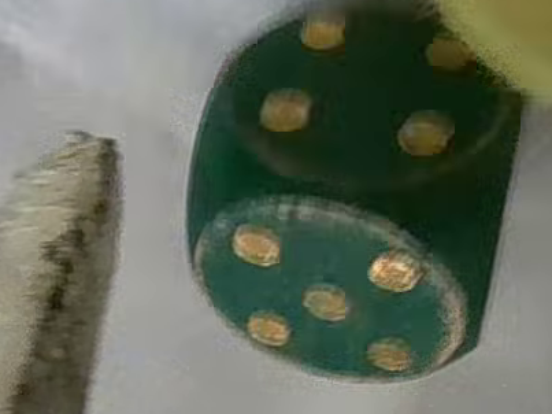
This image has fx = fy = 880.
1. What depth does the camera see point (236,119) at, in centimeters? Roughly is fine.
15 centimeters.
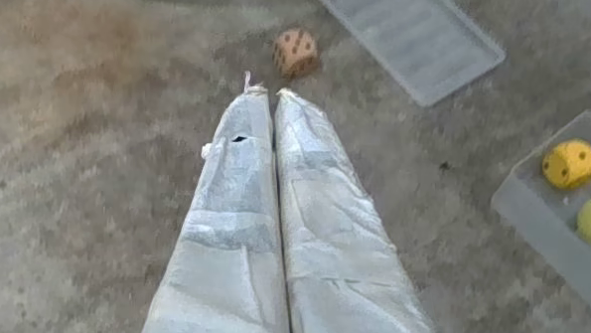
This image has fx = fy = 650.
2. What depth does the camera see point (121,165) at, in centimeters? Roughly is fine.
79 centimeters.
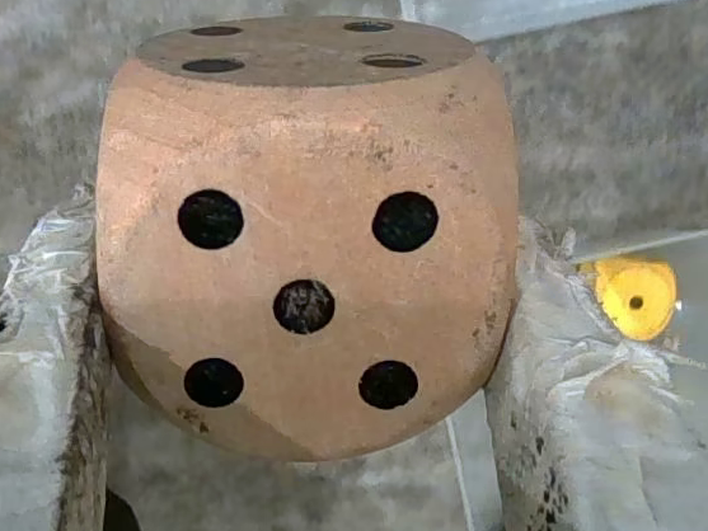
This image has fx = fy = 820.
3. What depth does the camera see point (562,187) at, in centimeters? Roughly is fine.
57 centimeters.
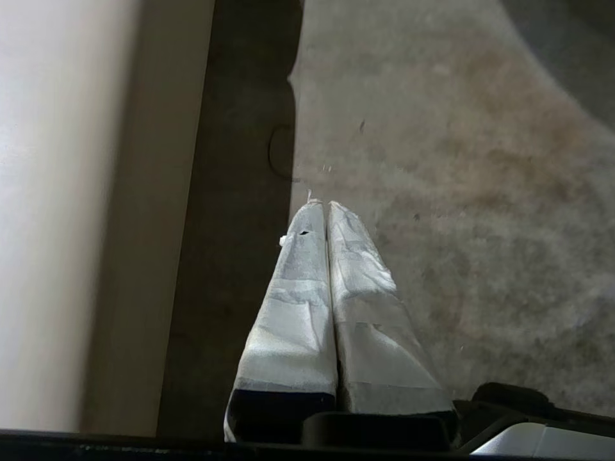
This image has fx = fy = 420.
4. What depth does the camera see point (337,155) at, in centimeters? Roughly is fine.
67 centimeters.
